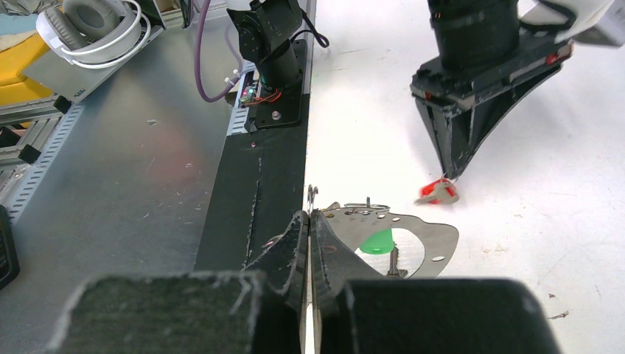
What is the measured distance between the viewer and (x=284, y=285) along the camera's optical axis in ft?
0.220

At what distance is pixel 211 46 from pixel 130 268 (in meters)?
0.446

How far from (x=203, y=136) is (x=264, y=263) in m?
0.444

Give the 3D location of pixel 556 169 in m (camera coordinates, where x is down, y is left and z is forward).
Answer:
(-0.011, -0.257, 0.334)

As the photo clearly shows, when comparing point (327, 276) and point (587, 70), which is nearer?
point (327, 276)

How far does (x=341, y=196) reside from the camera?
37.5 cm

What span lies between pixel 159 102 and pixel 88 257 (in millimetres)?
284

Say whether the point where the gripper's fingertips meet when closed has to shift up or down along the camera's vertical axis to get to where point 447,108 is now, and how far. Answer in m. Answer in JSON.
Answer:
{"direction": "up", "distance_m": 0.073}

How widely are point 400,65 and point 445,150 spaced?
24.8 centimetres

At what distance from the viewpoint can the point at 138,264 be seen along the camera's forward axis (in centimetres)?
39.0

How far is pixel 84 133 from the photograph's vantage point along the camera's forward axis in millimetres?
569

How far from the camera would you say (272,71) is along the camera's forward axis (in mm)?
473

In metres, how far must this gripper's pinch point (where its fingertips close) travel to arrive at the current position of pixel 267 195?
0.259

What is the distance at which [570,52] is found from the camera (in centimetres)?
22.7

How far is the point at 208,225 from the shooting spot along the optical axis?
397mm

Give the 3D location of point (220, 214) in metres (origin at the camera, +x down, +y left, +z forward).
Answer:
(0.044, 0.117, 0.401)

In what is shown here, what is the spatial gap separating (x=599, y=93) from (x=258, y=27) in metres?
0.420

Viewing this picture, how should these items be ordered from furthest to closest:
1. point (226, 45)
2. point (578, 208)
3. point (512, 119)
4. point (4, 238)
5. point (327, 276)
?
point (226, 45) → point (4, 238) → point (512, 119) → point (578, 208) → point (327, 276)

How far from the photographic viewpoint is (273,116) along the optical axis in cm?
46.2

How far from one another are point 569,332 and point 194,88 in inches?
23.51

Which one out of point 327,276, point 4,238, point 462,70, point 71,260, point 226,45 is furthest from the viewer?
point 226,45

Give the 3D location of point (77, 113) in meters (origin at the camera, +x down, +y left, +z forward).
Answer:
(-0.127, 0.457, 0.609)

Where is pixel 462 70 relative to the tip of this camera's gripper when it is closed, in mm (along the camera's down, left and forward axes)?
(-100, -114, 89)

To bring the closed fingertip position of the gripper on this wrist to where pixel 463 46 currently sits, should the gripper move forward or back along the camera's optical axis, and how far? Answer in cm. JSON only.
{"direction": "forward", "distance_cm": 7.9}

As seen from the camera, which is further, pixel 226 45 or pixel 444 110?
pixel 226 45

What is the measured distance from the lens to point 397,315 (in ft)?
0.101

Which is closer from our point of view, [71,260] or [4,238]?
[71,260]
